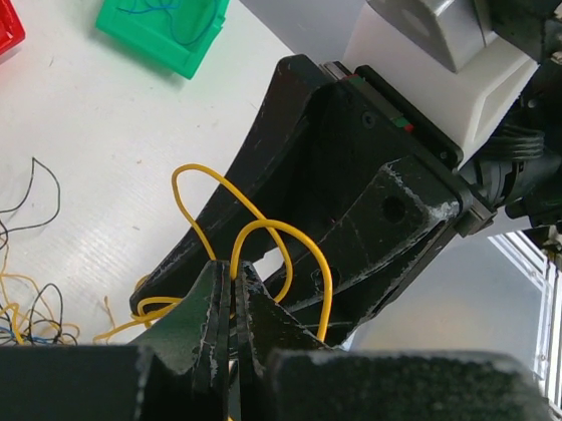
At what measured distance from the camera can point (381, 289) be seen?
0.161 metres

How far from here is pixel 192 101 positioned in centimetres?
52.1

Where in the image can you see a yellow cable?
(275,236)

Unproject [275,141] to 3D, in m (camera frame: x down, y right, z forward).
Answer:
(-0.024, -0.002, 0.156)

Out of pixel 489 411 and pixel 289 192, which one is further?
pixel 289 192

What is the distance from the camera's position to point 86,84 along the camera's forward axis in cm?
45.0

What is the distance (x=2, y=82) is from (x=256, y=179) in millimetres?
373

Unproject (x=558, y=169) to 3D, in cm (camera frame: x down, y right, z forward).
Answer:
(-1.8, 12.0, 20.0)

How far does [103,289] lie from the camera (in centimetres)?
40.1

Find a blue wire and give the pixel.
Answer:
[170,6]

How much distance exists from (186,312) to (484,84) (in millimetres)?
102

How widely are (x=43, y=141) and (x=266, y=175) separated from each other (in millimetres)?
341

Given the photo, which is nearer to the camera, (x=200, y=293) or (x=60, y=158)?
(x=200, y=293)

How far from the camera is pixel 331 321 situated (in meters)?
0.178

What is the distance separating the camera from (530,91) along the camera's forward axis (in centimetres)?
17.7

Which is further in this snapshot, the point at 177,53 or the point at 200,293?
the point at 177,53

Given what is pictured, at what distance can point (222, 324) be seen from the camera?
0.296 ft

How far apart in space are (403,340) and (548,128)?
48.7 centimetres

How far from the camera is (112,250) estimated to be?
41.7 centimetres
